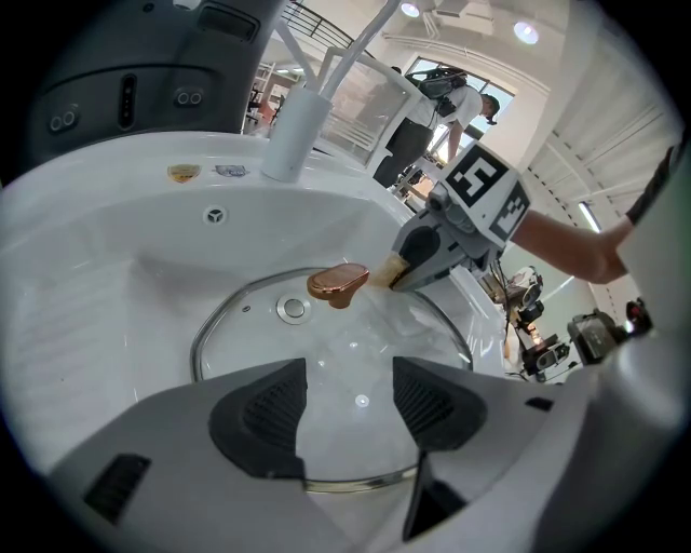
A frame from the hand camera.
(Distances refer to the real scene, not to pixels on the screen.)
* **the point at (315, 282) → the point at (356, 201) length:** 220 mm.
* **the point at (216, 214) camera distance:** 148 mm.
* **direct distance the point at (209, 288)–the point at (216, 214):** 112 mm.
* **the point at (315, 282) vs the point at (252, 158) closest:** The point at (315, 282).
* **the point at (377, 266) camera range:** 352 mm.
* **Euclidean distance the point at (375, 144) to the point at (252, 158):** 830 mm.
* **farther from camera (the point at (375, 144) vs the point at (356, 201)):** The point at (375, 144).
